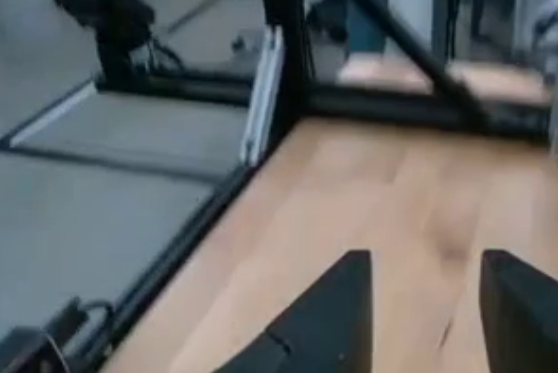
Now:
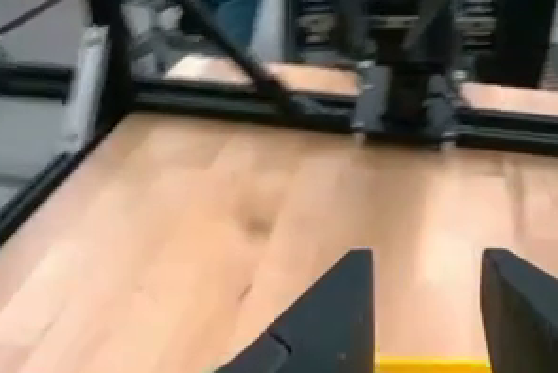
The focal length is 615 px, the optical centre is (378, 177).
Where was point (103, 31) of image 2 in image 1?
[277, 30]
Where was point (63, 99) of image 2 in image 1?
[236, 103]
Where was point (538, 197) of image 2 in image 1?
out of view
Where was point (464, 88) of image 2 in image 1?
out of view
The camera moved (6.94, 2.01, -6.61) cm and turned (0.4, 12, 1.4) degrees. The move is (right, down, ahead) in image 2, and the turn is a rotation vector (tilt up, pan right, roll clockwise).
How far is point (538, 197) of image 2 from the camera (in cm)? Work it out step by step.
Same point in image 1: out of view, so can't triangulate
Depth ≈ 65.3 cm
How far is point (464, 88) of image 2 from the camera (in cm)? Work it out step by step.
Same point in image 1: out of view, so can't triangulate
Depth ≈ 86.5 cm
